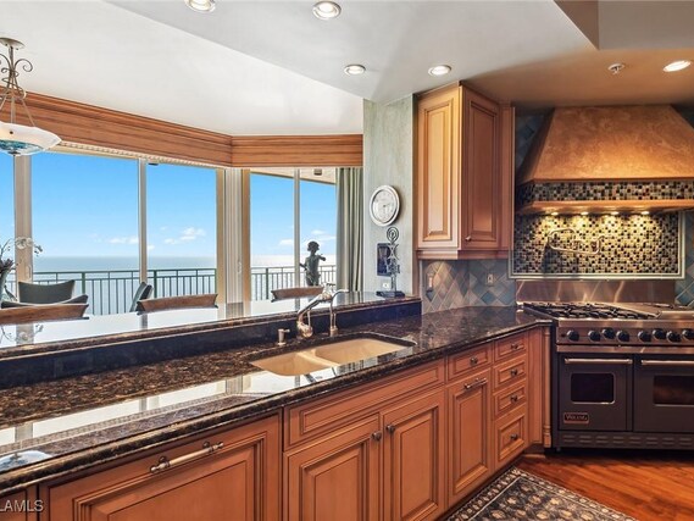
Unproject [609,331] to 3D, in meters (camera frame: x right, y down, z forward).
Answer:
(1.65, 0.44, 2.45)

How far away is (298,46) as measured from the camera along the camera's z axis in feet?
6.77

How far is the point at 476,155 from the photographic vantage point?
8.77 ft

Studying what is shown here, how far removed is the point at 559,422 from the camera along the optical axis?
253cm

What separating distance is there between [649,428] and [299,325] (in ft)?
7.65

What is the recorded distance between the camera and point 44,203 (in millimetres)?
4230

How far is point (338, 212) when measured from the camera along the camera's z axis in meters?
6.27

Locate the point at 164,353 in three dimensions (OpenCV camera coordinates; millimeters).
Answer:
(-751, 381, 1615)

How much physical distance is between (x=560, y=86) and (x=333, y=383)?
248cm

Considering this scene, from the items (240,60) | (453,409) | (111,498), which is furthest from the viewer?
(240,60)

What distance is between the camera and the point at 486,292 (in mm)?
3260

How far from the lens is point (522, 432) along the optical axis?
244 centimetres

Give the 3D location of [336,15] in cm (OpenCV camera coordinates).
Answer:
(-5, -112, 178)

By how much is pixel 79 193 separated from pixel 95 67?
10.7 feet

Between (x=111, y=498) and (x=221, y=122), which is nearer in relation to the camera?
(x=111, y=498)

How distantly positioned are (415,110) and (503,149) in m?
0.71

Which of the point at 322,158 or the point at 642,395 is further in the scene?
the point at 322,158

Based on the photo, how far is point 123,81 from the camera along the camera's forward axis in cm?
334

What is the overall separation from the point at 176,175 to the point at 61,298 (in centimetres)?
213

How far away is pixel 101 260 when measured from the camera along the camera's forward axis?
6342 mm

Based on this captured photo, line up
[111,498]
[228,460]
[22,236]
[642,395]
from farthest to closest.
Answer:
[22,236], [642,395], [228,460], [111,498]

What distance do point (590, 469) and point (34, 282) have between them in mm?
5424

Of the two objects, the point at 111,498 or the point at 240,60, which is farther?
the point at 240,60
